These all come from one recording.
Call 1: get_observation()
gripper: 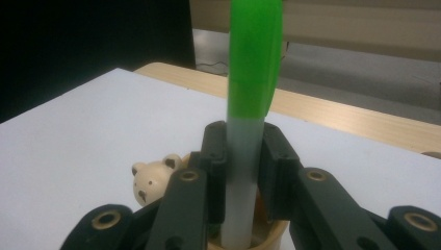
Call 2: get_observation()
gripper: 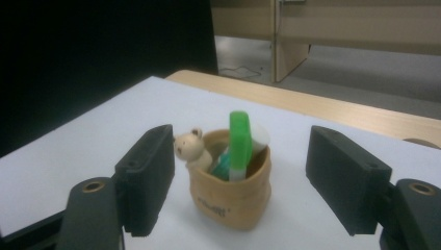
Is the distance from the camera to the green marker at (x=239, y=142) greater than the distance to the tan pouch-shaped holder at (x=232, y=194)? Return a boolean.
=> false
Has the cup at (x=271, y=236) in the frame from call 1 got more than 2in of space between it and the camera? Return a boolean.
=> true
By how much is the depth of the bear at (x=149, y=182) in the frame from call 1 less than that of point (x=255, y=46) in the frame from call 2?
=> 97.1in
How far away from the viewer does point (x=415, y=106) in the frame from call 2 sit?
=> 54.6in
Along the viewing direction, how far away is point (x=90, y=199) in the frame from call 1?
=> 8.8in
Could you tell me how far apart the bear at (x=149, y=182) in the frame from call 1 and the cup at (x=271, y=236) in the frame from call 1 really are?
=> 2.0in
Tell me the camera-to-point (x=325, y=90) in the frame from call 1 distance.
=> 63.7in
